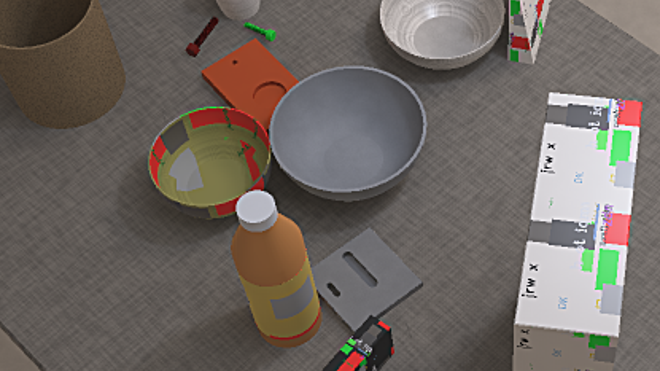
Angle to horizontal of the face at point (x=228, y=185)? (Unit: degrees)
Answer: 0 degrees
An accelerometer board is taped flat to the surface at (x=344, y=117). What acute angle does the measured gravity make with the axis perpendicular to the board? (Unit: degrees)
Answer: 40 degrees
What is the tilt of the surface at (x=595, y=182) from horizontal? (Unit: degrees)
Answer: 0 degrees
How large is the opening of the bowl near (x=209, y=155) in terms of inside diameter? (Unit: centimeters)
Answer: 11 cm
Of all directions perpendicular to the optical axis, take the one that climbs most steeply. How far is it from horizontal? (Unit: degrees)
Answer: 36 degrees
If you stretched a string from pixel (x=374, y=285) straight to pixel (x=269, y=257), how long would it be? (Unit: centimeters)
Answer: 16 cm
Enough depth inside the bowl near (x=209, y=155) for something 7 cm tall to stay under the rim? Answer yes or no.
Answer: No
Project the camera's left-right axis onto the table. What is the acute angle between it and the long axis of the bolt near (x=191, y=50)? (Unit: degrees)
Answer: 61 degrees
